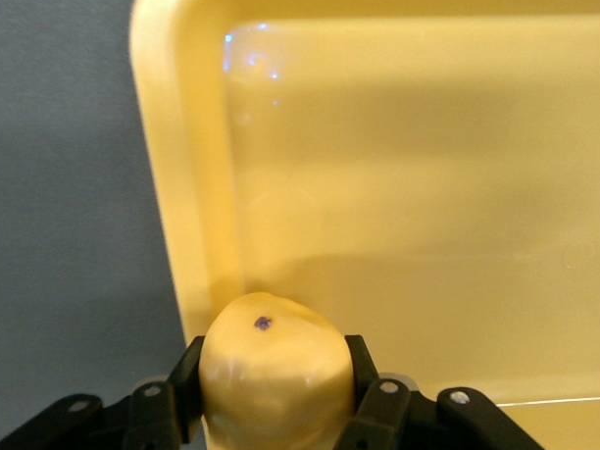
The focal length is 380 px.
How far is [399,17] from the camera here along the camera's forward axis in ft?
0.469

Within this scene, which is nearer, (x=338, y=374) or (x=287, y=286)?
(x=338, y=374)

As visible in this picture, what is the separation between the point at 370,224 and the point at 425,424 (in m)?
0.093

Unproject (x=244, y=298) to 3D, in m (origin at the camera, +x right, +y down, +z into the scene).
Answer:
(-0.022, 0.029, 0.150)

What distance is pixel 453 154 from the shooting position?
0.167 m

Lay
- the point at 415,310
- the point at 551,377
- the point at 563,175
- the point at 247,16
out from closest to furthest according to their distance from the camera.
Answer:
the point at 247,16
the point at 563,175
the point at 415,310
the point at 551,377

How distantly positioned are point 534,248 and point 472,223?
0.126 ft

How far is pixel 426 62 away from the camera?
151 millimetres

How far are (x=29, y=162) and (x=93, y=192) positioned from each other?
0.028 m

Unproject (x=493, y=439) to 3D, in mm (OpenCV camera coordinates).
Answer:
(46, 51, 89)

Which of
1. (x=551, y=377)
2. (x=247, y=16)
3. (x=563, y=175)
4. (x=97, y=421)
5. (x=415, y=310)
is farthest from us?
(x=551, y=377)

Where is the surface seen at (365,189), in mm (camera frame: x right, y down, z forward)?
(29, -16, 172)

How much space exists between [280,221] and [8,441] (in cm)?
11.7

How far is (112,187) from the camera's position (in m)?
0.170

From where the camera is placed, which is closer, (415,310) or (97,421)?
(97,421)

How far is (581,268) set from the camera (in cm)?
19.4

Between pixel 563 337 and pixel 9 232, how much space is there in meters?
0.295

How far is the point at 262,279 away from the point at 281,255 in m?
0.016

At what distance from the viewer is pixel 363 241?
0.182m

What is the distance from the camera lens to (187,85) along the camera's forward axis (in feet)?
0.428

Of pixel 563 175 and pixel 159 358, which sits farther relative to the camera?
pixel 159 358

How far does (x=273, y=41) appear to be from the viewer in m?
0.145

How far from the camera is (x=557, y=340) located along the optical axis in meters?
0.214
